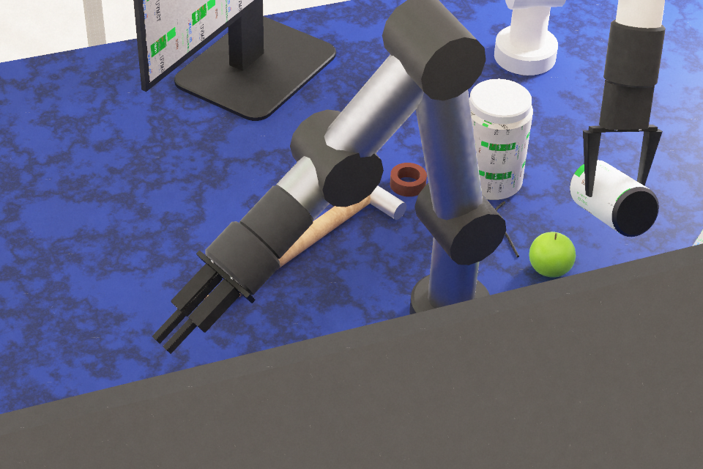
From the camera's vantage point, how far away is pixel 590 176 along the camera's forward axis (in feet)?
5.87

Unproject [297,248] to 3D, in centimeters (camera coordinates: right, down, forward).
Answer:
(-7.0, 1.9, 185.5)

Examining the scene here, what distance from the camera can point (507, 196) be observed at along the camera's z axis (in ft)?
6.42

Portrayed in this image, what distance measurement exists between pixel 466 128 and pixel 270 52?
70.4cm

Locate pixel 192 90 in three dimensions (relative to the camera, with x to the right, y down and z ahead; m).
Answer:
(-0.237, -0.214, 2.107)

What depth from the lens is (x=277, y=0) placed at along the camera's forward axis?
3.81m

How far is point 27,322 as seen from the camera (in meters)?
1.77

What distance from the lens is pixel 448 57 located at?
1.44 metres

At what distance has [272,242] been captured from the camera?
156.9 centimetres

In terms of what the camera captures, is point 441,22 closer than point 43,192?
Yes

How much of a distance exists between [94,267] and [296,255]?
0.862 feet

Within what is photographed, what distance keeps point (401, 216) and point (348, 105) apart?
0.40 m

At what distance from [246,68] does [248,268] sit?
2.164 ft

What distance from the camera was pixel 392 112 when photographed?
1.51 m

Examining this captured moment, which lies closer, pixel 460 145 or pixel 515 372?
pixel 515 372

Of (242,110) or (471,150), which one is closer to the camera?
(471,150)

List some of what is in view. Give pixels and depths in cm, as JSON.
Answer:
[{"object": "jar", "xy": [501, 135], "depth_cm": 187.6}]

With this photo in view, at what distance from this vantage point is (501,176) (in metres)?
1.93
